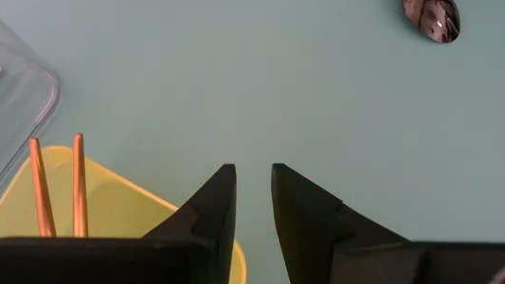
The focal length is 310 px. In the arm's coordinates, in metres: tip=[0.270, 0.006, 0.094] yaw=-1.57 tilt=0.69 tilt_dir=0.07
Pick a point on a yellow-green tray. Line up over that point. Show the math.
Yellow-green tray: at (122, 209)
Going straight down, the gripper lands at: (247, 201)
Error right in the picture ≈ -0.086 m
Error up in the picture ≈ -0.005 m
Picture right, in the arm's axes = (cos(yaw), sin(yaw)) = (cos(-1.57), sin(-1.57)) = (0.001, -1.000)
Picture up, in the arm's axes = (-sin(yaw), cos(yaw)) = (1.000, 0.001)
Move = error right * picture right + error up * picture up = -0.086 * (0.001, -1.000) + (-0.005) * (1.000, 0.001) = (-0.005, 0.086) m
New position = tip + move = (0.270, 0.006) + (-0.005, 0.086) = (0.265, 0.092) m
Length of the move = sqrt((-0.005)^2 + 0.086^2) = 0.086 m
Already lined up (within 0.02 m)? 0.086 >= 0.02, so no
